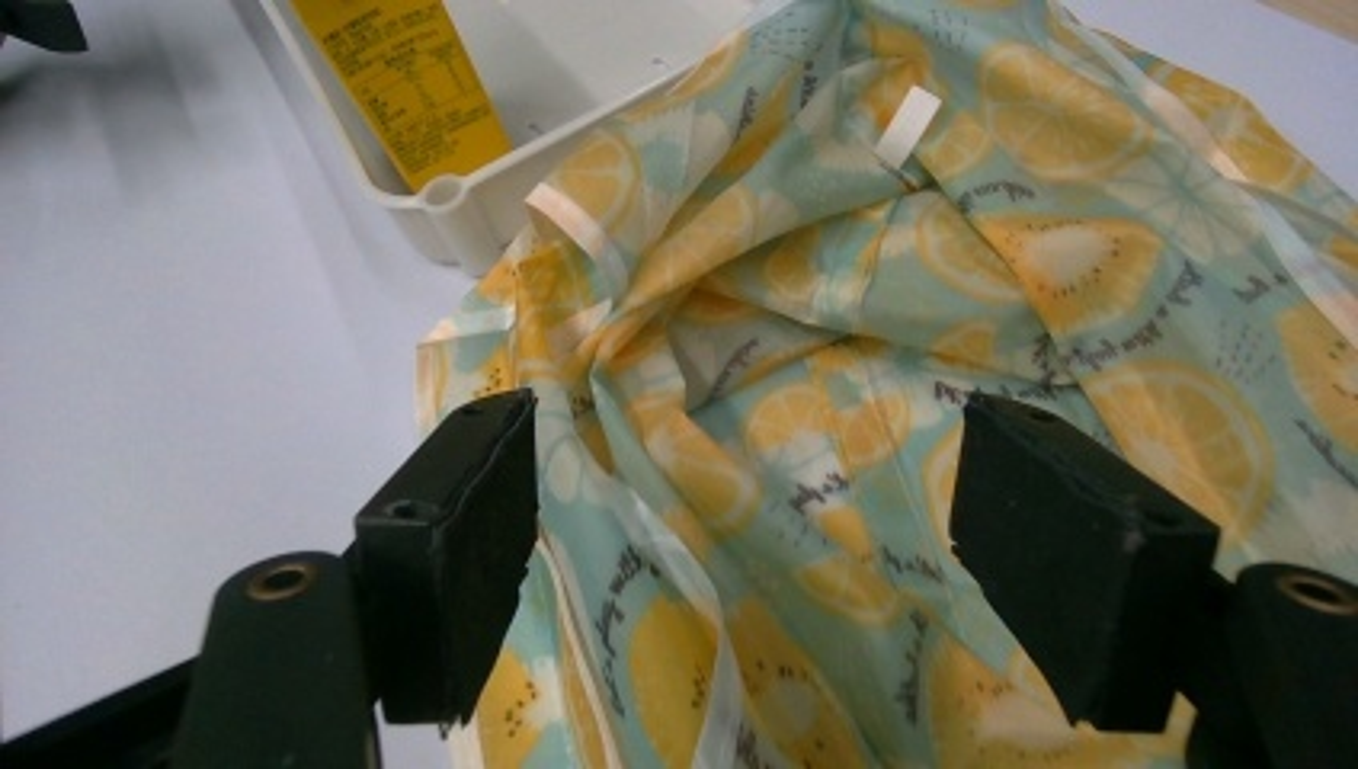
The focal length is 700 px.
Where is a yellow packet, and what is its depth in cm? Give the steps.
Location: (389, 40)
Opposite edges: (358, 104), (458, 39)
Size in pixels = √((458 − 358)² + (104 − 39)²) = 119 px
Physical size ≈ 4.0 cm
Distance from the camera = focal length × physical size ÷ size in pixels = 700 × 4.0 ÷ 119 = 23.5 cm
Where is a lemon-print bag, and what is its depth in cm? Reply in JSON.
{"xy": [818, 254], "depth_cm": 21.4}
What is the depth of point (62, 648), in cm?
21.0
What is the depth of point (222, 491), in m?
0.23
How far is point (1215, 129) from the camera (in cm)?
20.2
